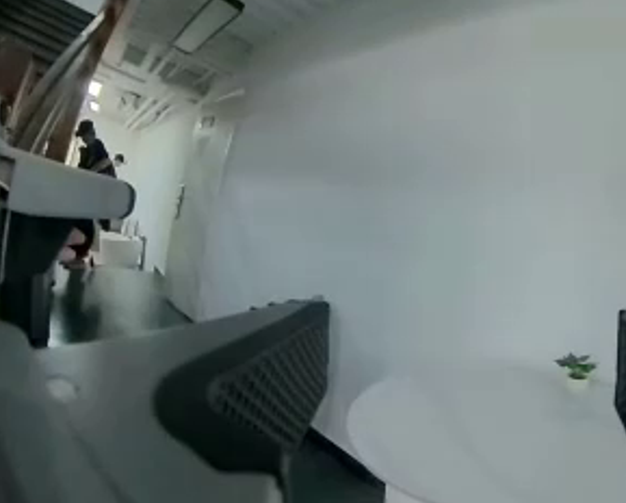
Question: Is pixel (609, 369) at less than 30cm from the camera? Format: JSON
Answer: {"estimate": false}

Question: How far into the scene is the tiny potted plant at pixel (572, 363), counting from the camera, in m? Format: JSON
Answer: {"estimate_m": 0.649}

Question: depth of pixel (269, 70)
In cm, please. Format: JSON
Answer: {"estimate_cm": 250.7}

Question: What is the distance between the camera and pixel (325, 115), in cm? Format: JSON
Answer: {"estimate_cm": 175.1}

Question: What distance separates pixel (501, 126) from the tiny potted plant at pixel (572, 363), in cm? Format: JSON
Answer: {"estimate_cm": 76.7}

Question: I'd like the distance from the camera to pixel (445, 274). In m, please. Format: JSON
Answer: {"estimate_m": 1.075}

